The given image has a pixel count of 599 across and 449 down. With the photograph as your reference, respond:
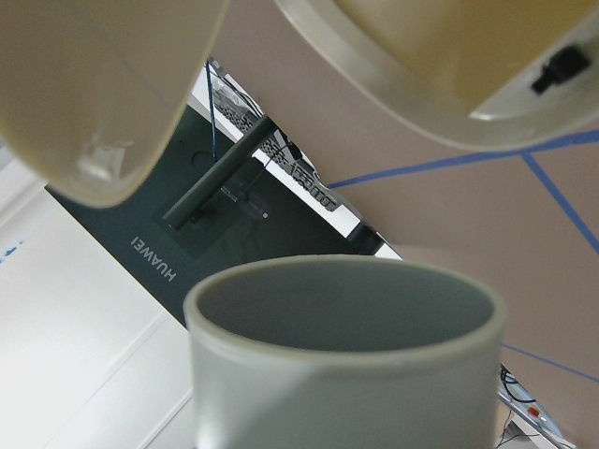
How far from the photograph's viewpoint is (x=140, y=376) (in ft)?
8.08

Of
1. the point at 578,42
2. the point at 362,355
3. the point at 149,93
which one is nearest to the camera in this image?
the point at 362,355

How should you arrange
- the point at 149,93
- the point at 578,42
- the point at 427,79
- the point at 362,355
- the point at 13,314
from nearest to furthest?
the point at 362,355 → the point at 578,42 → the point at 149,93 → the point at 427,79 → the point at 13,314

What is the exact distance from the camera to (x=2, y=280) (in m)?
2.27

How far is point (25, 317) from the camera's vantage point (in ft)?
7.55

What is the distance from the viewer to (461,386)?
9.4cm

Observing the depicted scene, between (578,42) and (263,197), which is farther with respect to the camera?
(263,197)

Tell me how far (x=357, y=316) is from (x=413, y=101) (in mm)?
86

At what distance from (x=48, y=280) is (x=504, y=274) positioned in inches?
95.77

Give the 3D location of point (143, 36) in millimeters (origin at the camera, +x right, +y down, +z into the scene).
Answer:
(-45, -53, 124)

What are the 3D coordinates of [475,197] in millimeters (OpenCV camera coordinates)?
(182, -26, 449)

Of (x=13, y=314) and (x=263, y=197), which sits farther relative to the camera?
(x=13, y=314)

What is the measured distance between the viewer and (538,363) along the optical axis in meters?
0.69

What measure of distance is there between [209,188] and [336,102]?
322 millimetres

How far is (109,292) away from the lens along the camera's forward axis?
242.1 centimetres

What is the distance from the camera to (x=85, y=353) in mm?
2384

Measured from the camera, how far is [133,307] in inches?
96.70

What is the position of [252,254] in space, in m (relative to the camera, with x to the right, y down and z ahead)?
(-0.088, 0.058, 0.789)

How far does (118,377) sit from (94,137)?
2.67 metres

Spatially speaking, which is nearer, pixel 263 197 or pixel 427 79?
pixel 427 79

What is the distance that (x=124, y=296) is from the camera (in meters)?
2.44

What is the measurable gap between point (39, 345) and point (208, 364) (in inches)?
106.01

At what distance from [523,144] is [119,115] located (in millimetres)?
121
